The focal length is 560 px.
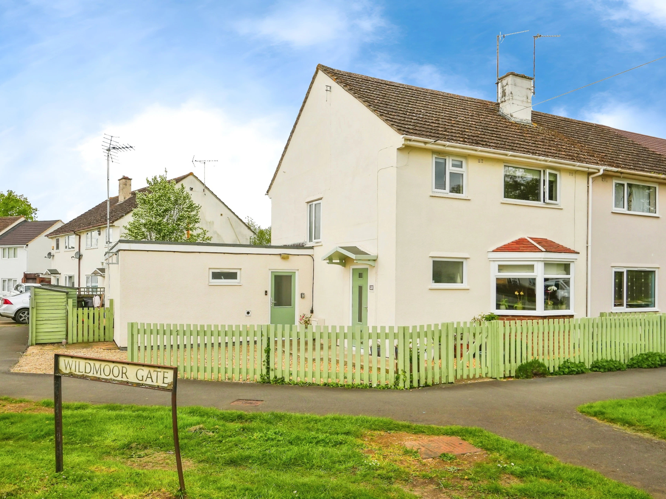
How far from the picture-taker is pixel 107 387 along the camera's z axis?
10.3 meters

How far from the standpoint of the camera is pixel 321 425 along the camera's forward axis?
7384 millimetres

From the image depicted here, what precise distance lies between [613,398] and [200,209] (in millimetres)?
29922

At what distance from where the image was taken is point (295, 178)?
2011 centimetres

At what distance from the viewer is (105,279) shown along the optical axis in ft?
71.6

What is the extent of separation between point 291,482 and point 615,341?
1046cm

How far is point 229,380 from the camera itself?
36.8ft

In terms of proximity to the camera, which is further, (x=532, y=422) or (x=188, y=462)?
(x=532, y=422)

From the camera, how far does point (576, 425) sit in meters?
7.86

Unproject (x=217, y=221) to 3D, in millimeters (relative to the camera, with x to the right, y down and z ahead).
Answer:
(-7641, -1871, 37237)

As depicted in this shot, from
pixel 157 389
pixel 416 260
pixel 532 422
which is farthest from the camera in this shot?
pixel 416 260

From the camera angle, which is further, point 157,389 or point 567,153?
point 567,153

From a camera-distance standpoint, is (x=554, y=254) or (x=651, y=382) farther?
(x=554, y=254)

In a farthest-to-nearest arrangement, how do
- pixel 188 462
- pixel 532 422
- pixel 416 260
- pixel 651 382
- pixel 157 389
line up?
pixel 416 260 → pixel 651 382 → pixel 532 422 → pixel 188 462 → pixel 157 389

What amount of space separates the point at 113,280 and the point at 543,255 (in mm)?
13246

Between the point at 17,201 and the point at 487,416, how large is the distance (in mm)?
83067

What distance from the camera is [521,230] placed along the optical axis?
53.3 ft

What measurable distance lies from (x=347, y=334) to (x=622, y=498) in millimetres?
6276

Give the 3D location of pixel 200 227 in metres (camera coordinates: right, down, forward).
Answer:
(-8.30, -1.42, 35.28)

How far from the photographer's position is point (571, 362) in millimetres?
12364

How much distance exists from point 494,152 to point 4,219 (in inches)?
2353

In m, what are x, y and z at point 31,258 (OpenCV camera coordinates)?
(-28.74, 0.86, 54.01)

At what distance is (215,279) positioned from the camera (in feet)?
55.7
